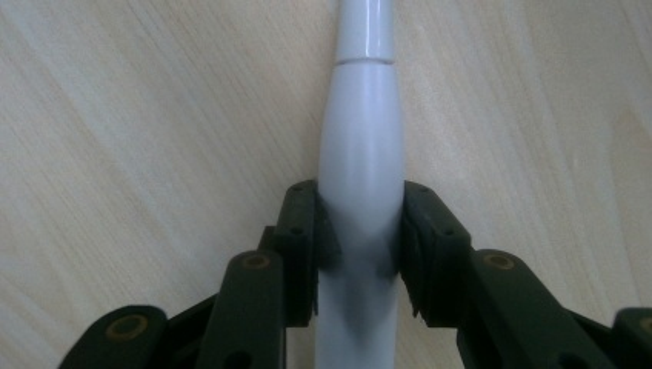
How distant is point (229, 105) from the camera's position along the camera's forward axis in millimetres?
106

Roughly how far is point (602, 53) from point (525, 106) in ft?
0.092

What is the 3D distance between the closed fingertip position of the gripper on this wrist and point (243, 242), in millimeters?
40

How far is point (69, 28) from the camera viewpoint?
0.101 meters

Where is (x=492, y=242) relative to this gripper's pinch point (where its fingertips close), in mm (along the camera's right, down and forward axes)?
(50, 14, 5)

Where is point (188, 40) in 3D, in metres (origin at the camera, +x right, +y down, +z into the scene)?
(-0.042, -0.044, 0.102)

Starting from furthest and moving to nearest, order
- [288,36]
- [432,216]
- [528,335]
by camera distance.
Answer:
[288,36] > [432,216] > [528,335]

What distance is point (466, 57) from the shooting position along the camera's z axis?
105 millimetres

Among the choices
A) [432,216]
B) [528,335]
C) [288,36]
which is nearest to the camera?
[528,335]

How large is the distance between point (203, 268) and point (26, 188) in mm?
64

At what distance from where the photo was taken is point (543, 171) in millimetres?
113

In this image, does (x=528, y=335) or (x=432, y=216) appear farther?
(x=432, y=216)

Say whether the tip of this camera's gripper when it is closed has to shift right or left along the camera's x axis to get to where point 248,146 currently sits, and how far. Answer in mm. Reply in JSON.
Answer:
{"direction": "left", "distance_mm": 34}

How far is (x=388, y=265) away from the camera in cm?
8.5

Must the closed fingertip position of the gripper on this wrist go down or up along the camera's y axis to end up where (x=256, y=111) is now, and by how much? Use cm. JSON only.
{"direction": "up", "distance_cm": 3.0}

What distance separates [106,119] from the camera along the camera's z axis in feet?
0.349

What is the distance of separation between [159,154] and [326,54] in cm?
6.3

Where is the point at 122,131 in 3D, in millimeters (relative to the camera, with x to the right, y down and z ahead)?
(-66, -17, 107)

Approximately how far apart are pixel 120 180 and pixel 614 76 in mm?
164

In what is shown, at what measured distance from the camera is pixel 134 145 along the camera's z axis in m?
0.108

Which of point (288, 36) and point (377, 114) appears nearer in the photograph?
point (377, 114)

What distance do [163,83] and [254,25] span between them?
0.034 meters

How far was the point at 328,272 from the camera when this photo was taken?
8.7 cm

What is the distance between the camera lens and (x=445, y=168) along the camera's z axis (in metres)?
0.112

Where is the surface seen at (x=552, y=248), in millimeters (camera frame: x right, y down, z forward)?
(81, 23, 119)

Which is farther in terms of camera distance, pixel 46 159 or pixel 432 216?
pixel 46 159

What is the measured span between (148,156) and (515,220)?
0.416 feet
